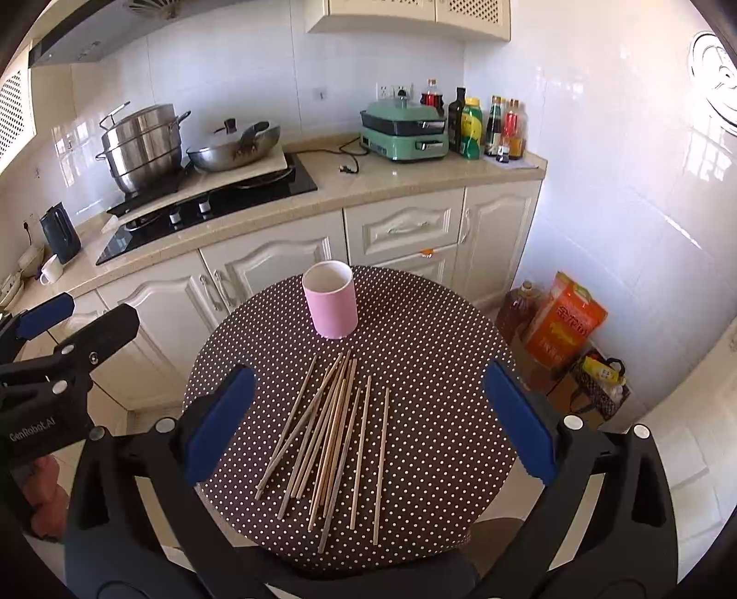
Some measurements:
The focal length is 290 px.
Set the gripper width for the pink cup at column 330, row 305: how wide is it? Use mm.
78 millimeters
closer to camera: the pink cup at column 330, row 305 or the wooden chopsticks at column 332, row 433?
the wooden chopsticks
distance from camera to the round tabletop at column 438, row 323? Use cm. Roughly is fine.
50 centimeters
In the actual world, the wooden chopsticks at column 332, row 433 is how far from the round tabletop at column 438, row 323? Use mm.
267 millimeters
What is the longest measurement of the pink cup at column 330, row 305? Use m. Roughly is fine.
0.13 meters
